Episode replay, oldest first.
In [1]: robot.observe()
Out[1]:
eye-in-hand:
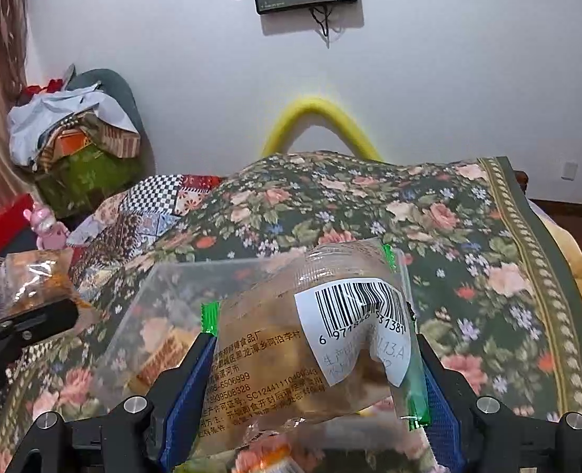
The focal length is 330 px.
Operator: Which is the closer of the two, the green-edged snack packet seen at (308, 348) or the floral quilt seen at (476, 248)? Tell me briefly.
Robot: The closer one is the green-edged snack packet.
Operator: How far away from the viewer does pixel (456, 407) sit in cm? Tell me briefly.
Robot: Roughly 6.7 cm from the viewpoint.
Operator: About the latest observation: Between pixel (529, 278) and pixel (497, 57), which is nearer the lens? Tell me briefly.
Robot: Closer: pixel (529, 278)
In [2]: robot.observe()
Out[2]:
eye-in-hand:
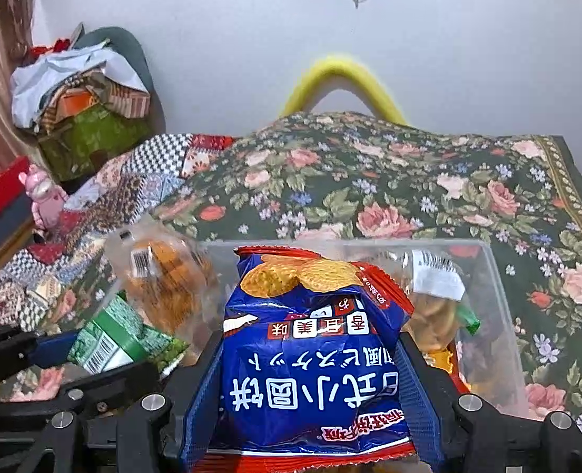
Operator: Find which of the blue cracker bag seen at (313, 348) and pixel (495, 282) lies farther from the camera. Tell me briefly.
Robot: That's pixel (495, 282).
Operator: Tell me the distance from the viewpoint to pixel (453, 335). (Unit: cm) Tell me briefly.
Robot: Looks like 15.3 cm.
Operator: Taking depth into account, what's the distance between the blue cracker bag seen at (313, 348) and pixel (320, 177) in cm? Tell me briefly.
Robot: Best guess: 29.1 cm.
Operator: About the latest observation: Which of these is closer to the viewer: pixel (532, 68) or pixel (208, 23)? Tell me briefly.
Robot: That's pixel (532, 68).
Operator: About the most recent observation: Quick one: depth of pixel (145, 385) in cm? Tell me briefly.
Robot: The camera is 13.5 cm from pixel (145, 385).
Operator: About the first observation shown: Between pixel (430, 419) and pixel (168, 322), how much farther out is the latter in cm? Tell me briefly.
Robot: Close to 24.9 cm.
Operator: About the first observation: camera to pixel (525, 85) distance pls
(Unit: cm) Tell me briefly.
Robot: Pixel (525, 85) sits about 101.4 cm away.
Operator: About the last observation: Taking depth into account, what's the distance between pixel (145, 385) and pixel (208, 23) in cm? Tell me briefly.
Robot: I get 146.7 cm.
